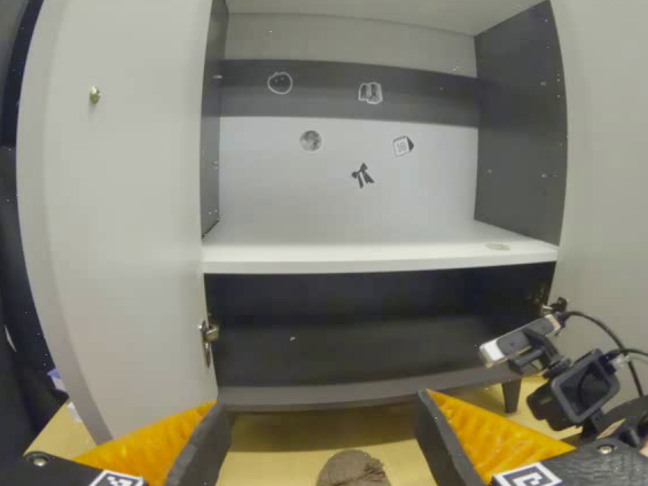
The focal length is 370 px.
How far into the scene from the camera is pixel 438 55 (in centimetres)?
57.1

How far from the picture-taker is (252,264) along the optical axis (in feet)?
1.228

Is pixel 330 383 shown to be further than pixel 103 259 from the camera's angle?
Yes

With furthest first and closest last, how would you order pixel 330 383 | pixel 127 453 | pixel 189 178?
pixel 330 383
pixel 189 178
pixel 127 453

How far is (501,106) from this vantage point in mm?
538

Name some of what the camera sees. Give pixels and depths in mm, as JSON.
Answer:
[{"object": "grey shoe cabinet", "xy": [366, 249], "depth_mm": 433}]

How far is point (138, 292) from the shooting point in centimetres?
20.1

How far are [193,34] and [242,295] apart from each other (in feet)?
1.532

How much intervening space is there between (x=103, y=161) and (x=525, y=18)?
2.075ft

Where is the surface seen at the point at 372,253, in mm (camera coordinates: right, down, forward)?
(55, 14, 415)

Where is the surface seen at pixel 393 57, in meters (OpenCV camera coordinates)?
(0.128, -0.369, 0.563)

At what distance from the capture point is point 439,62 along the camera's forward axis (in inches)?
22.64

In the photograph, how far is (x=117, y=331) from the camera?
17.1 centimetres

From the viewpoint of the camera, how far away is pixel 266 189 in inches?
23.27

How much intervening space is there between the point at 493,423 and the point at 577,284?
15.71 inches

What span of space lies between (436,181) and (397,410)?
1.491 feet

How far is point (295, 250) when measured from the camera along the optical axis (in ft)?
1.398

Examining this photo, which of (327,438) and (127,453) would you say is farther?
(327,438)
